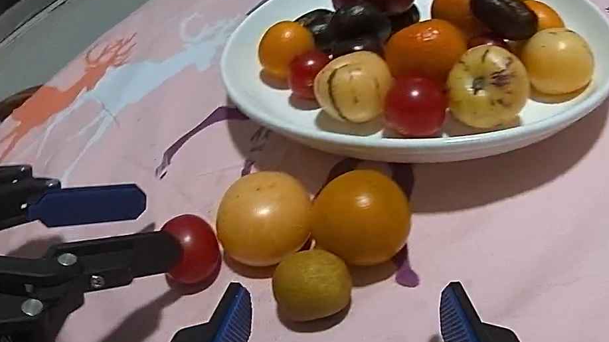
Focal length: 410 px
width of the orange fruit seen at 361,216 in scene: 1.5 inches
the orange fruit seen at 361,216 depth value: 5.7 inches
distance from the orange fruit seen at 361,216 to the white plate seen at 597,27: 8.2 inches
